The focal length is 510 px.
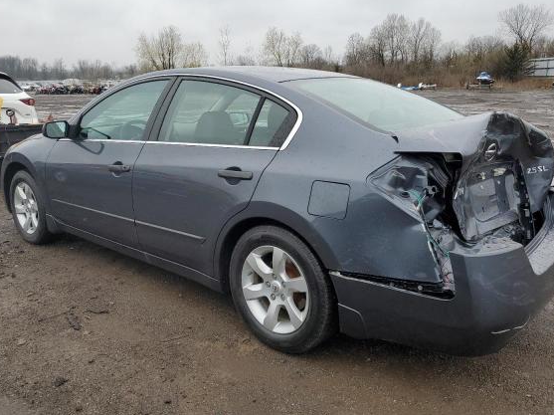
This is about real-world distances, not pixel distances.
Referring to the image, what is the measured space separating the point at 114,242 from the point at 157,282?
1.46 feet

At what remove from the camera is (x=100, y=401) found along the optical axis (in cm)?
254

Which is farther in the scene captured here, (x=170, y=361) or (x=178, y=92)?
(x=178, y=92)

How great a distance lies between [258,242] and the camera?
281 cm

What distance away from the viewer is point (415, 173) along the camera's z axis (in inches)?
91.5

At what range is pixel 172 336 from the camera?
3.14 meters

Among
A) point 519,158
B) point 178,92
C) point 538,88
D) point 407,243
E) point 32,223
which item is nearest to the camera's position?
point 407,243

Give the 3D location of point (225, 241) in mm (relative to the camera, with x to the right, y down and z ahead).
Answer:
(-305, 199, 3001)

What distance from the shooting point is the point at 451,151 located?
7.51 feet

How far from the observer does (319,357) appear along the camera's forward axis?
2852 millimetres

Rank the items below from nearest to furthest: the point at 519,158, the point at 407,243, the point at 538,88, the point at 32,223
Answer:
the point at 407,243 < the point at 519,158 < the point at 32,223 < the point at 538,88

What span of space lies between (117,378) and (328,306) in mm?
1185

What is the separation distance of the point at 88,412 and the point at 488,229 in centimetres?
214

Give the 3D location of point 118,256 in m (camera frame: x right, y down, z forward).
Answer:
(-1.39, 0.43, 4.50)

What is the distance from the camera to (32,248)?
15.7 ft

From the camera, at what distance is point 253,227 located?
2.88m

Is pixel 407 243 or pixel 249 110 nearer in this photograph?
pixel 407 243

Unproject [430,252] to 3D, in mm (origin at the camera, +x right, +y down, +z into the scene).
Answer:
(670, 196, 2203)

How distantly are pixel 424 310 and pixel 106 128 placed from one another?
2.84m

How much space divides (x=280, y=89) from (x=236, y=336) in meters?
1.52

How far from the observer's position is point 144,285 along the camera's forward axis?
3.90 m

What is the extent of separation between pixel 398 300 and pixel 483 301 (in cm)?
37

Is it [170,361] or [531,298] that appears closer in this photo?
[531,298]
